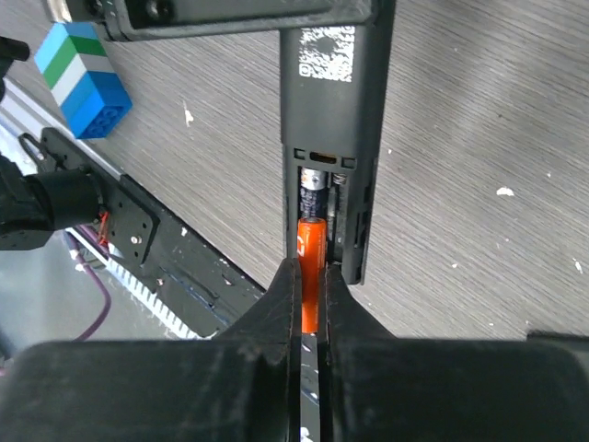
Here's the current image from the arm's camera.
Given the spot at pixel (261, 59) and the remote control at (330, 100), return the one farther from the camera. the spot at pixel (261, 59)
Range to the orange battery at (311, 248)? Report lengths in inches. 5.5 inches
What is the distance between the camera and the spot at pixel (557, 211)? Report lengths in inches. 9.4 inches
What's the distance from my viewpoint to the spot at pixel (531, 226)? Report lengths in inches. 9.8 inches
The spot at pixel (328, 184) closer than 3 inches to the lens? Reply YES or NO. NO
Distance between the orange battery at (311, 248) and the remote control at (330, 100) please
Report lengths in inches. 2.0 inches
